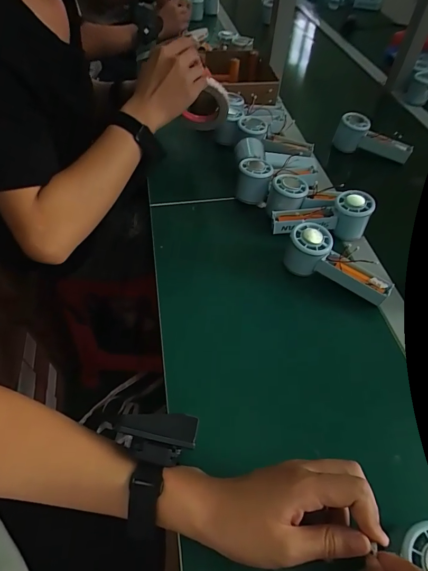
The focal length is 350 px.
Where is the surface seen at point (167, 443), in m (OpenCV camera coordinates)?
(-0.040, 0.136, 0.298)

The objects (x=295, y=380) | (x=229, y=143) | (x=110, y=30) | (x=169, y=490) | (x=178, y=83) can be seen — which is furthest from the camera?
(x=110, y=30)

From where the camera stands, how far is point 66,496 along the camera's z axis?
0.969ft

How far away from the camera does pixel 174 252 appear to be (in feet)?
1.82

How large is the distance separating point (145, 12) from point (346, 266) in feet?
4.31

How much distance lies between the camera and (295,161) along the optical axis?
2.016ft

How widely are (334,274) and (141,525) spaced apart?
44.6 cm

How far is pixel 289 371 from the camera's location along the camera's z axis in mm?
577

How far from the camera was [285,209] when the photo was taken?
1.792ft

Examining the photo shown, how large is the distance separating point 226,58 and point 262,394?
2.607 ft

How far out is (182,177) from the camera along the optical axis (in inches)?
30.69

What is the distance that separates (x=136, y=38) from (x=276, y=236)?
0.79m

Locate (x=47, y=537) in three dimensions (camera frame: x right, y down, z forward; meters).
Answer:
(-0.226, 0.341, 0.471)

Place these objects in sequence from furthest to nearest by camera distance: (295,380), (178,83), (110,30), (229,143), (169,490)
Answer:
1. (110,30)
2. (229,143)
3. (295,380)
4. (178,83)
5. (169,490)

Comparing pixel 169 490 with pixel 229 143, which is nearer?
pixel 169 490

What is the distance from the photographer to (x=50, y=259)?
1.461 feet

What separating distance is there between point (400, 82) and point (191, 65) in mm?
690

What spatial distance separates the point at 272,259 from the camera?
1.725 feet

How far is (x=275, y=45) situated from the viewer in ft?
2.85

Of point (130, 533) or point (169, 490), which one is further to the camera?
point (130, 533)

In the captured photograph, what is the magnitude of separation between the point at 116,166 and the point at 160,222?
141 mm

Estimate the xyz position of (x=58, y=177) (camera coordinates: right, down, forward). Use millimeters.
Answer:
(-191, -132, 427)

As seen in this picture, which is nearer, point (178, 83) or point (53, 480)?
point (53, 480)
